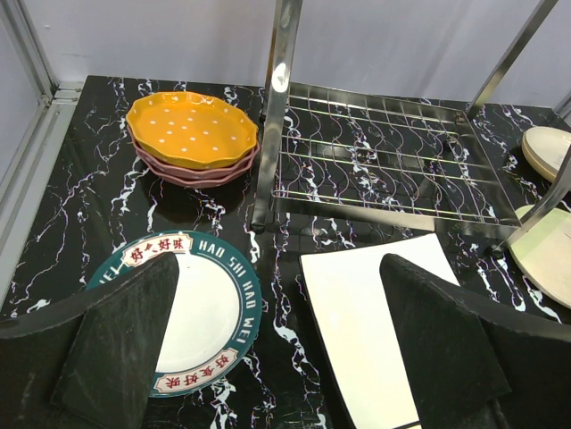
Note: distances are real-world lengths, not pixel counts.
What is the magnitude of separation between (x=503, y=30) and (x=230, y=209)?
683mm

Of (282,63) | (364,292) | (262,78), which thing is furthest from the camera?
(262,78)

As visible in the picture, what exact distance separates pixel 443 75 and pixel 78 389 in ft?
2.91

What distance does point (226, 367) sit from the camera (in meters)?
0.36

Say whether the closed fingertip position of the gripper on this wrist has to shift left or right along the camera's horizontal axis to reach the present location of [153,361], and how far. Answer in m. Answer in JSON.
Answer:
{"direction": "left", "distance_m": 0.045}

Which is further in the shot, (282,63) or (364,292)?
(364,292)

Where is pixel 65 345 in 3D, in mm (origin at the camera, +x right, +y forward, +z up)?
(-46, 72, -27)

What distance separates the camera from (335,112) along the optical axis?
722 millimetres

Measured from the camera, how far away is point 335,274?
44.2cm

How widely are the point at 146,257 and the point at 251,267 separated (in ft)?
0.44

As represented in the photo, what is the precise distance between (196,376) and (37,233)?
0.935 feet

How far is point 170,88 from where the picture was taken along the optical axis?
2.241ft

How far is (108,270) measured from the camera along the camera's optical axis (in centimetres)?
41.2

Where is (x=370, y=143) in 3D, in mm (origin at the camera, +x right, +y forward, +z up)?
(163, 678, 145)

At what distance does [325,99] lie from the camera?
660 millimetres

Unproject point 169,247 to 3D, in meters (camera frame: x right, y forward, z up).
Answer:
(-0.153, 0.451, -0.038)

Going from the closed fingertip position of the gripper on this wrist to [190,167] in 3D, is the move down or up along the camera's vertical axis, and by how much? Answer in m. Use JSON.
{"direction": "up", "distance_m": 0.090}

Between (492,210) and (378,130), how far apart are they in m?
0.26

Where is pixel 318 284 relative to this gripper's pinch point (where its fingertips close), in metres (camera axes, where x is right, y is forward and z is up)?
(0.040, 0.280, -0.063)

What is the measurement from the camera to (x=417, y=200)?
0.60 m

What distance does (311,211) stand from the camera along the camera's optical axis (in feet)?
1.54

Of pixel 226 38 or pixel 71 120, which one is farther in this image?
pixel 226 38

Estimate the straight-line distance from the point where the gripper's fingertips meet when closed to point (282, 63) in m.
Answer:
0.28

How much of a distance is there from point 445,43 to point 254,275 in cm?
63.9

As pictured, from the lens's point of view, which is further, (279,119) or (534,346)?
(279,119)

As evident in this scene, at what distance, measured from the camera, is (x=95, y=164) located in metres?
0.53

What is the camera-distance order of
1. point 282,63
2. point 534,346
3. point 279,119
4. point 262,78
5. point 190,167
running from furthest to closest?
point 262,78, point 190,167, point 279,119, point 282,63, point 534,346
